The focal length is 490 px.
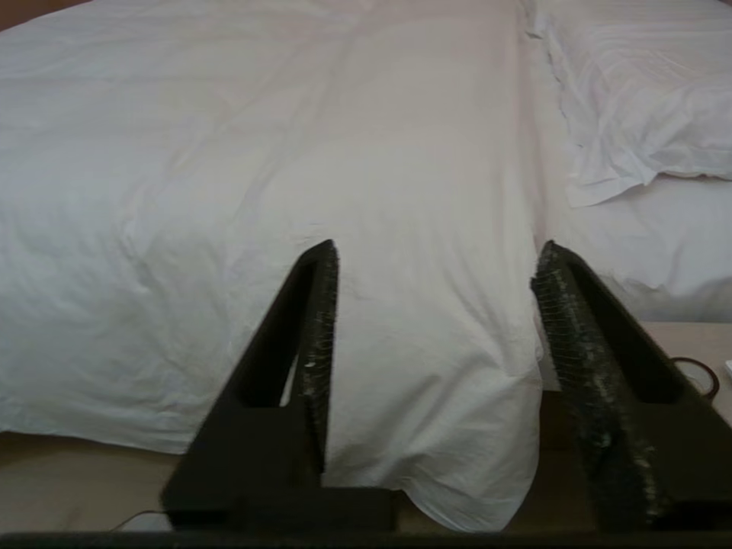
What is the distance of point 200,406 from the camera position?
75.5cm

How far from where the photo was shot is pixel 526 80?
33.91 inches

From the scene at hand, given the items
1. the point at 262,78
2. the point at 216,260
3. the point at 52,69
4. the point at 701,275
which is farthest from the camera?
the point at 52,69

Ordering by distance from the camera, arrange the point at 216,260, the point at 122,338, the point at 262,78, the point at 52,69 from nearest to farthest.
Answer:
1. the point at 216,260
2. the point at 122,338
3. the point at 262,78
4. the point at 52,69

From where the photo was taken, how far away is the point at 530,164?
0.62m

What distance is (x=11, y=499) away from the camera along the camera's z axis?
1.02 meters

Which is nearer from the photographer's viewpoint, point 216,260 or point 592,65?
point 216,260

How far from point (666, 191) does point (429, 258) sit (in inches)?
13.50

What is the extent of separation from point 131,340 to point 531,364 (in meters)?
0.56

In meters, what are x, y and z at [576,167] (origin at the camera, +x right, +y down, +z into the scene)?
(0.301, -0.153, 0.685)

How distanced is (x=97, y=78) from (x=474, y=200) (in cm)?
93.7

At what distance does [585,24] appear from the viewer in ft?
3.15

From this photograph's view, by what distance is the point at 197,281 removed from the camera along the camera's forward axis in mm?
678

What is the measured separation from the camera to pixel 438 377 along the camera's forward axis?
0.54 meters

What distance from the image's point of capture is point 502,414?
1.723ft

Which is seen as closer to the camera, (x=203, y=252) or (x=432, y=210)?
(x=432, y=210)

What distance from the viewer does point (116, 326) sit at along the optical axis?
0.73 meters

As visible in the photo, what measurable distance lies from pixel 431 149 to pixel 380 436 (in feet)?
1.16

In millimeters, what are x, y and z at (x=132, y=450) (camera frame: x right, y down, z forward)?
(-482, 365, 1057)

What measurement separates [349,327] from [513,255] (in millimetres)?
198

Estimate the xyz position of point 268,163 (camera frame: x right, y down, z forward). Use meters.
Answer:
(-0.135, -0.154, 0.700)

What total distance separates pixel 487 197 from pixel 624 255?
184mm

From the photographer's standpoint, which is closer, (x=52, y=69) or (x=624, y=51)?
(x=624, y=51)
